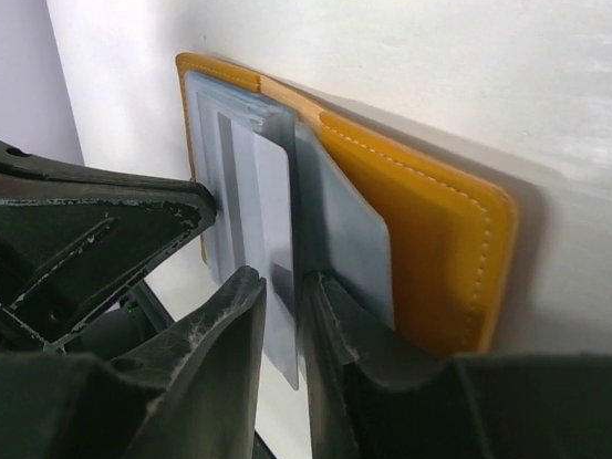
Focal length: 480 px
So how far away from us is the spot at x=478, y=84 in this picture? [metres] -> ~0.091 m
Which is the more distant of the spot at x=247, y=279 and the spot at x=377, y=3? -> the spot at x=247, y=279
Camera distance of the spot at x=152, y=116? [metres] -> ~0.283 m
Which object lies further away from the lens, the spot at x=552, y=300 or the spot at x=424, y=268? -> the spot at x=424, y=268
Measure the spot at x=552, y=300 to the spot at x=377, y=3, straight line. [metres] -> ~0.073 m
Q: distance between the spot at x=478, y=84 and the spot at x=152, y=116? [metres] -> ~0.233 m
